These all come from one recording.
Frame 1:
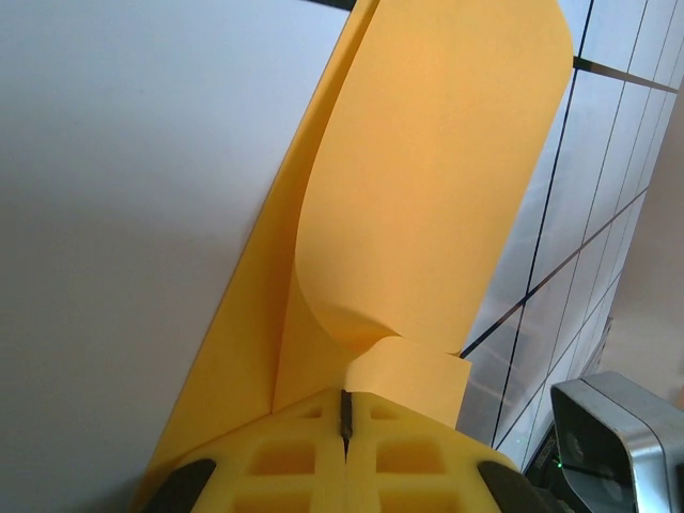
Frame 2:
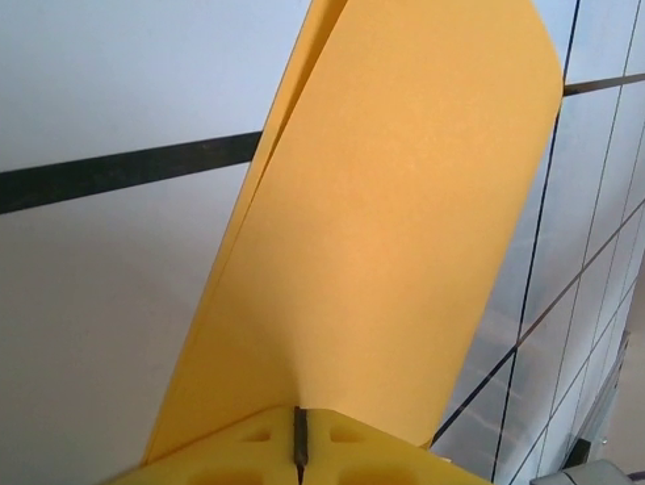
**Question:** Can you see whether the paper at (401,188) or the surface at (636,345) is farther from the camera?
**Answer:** The surface at (636,345) is deeper.

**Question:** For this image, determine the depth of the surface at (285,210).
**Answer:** The surface at (285,210) sits about 82 millimeters away.

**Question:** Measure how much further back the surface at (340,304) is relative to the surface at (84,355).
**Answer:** It's 42 millimeters deeper.

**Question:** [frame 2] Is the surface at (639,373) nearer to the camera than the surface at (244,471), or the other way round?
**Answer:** The surface at (244,471), I think.

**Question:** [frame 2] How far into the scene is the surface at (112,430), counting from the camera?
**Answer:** Depth: 65 millimeters.

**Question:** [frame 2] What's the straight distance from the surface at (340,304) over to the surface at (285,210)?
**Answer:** Estimated: 27 millimeters.

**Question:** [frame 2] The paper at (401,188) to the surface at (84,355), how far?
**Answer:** My estimate is 70 millimeters.

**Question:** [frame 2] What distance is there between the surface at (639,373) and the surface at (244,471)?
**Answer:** approx 699 millimeters

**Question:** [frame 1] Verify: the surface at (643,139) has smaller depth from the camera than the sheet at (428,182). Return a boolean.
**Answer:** False

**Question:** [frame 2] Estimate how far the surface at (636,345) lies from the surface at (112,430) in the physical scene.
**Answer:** The distance is about 697 millimeters.

